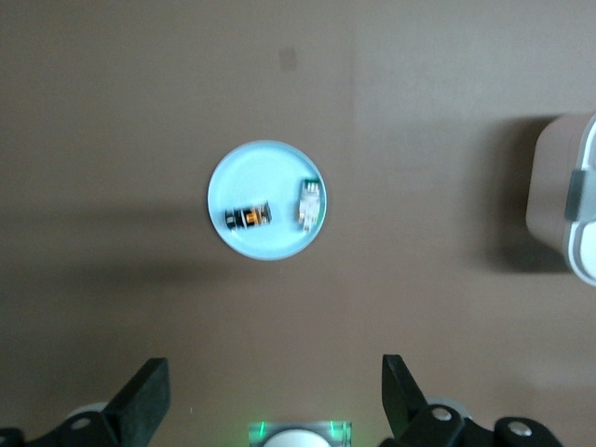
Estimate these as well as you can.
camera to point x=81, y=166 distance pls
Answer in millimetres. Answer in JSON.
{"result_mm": 567}
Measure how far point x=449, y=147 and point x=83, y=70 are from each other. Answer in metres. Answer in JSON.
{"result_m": 0.567}
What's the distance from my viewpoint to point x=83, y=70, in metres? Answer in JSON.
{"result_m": 0.533}
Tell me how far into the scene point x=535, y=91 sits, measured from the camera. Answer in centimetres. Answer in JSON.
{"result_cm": 53.9}
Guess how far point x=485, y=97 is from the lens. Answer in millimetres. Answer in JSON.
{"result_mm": 541}
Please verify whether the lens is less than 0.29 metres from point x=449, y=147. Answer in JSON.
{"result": false}
